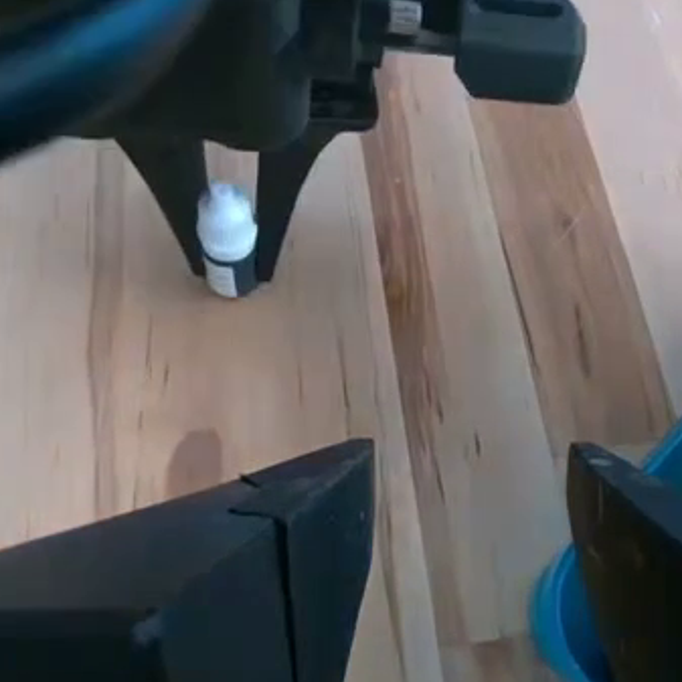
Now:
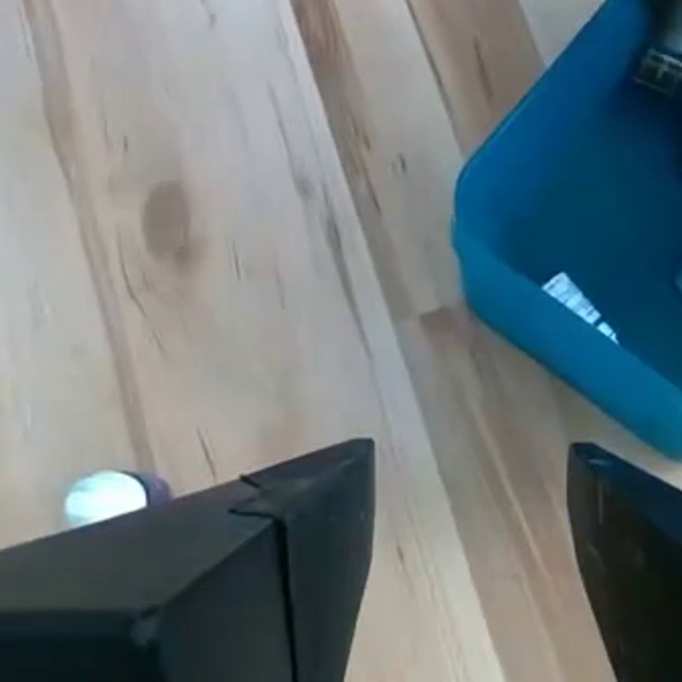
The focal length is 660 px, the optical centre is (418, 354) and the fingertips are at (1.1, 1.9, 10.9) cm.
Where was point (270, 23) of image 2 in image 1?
[349, 257]
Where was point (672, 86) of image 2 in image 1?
out of view
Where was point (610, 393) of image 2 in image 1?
out of view
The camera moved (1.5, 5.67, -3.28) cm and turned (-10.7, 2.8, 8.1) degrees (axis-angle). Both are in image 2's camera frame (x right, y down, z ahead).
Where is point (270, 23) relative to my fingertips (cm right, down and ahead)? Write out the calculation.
In image 1: (349, 257)
Lens distortion: small
With the camera's turn undone = (349, 257) rotated by (10.7, -2.8, -8.1) degrees = (290, 139)
Disparity in y = 139 - 23 = 116 px
Pixels from centre = 139 - 354 = -215 px
Depth = (focal length * move down - pixels from centre * move ahead) / disparity = (660 * 5.67 - (-215) * (-3.28)) / 116 = (3742.2 - 705.2) / 116 = 3037 / 116 = 26.2 cm
Right of the camera ~ -5.9 cm
Down from the camera ~ -13.3 cm
Offset = (right, down, depth) - fingertips = (-5.9, -13.3, 26.2) - (1.1, 1.9, 10.9) = (-7.0, -15.2, 15.3) cm
Between the fingers? no
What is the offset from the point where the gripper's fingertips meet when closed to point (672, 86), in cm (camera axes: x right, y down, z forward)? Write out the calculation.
In image 1: out of view, so can't triangulate
Depth ~ 23.9 cm
Right of the camera = (x - centre x) * depth / focal length = (672 - 418) * 23.9 / 660 = 9.2 cm
Down from the camera = (y - centre y) * depth / focal length = (86 - 354) * 23.9 / 660 = -9.7 cm
Offset = (right, down, depth) - fingertips = (9.2, -9.7, 23.9) - (1.1, 1.9, 10.9) = (8.1, -11.6, 13.0) cm
Between the fingers? no
